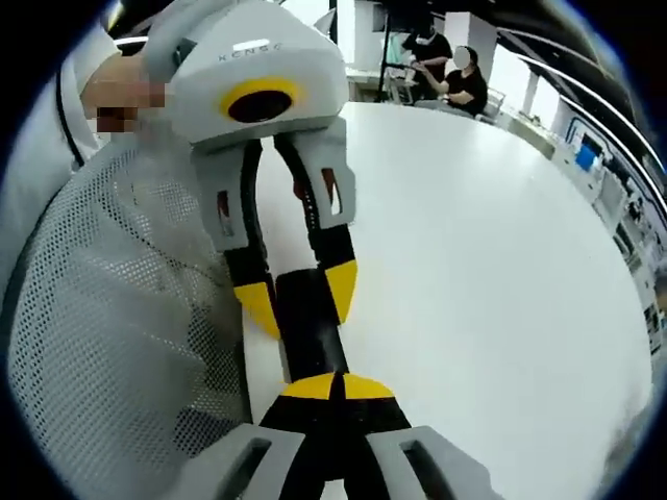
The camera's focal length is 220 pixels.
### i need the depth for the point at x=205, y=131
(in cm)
Around 6.7 cm.

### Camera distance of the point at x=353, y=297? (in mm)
I'd say 175 mm.

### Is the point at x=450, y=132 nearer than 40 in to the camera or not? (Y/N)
Y.

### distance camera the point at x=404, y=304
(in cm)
It's 17.0 cm away.

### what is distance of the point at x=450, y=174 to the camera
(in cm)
Its depth is about 29.7 cm.

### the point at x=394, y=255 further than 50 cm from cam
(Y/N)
N.

